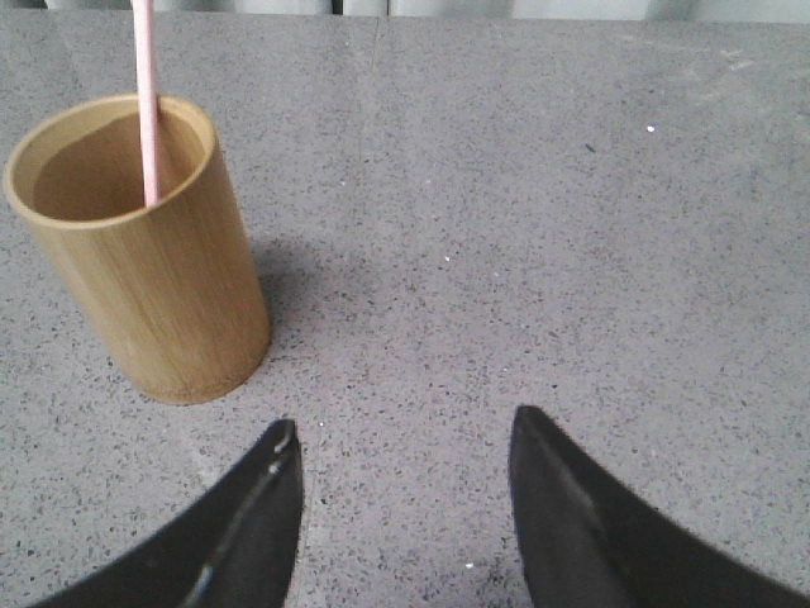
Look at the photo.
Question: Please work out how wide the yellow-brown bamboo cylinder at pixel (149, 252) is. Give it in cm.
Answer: The yellow-brown bamboo cylinder at pixel (149, 252): about 8 centimeters.

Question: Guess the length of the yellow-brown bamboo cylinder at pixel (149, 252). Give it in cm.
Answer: close to 15 centimeters

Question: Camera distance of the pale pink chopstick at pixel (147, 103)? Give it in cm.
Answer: Approximately 27 centimeters.

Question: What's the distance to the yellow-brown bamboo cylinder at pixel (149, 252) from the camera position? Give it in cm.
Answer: Approximately 24 centimeters.

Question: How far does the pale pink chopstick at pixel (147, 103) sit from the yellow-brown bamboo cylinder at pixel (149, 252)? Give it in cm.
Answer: Around 7 centimeters, point to point.

